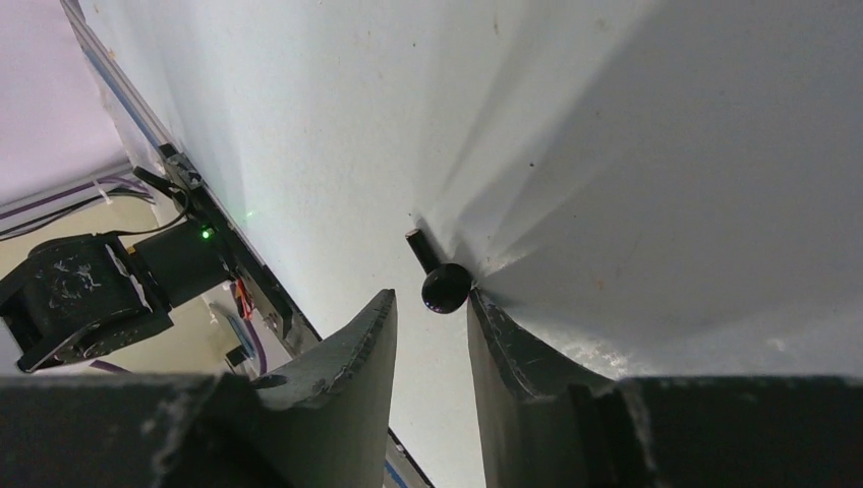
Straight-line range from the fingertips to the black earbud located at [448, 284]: 0.4in.
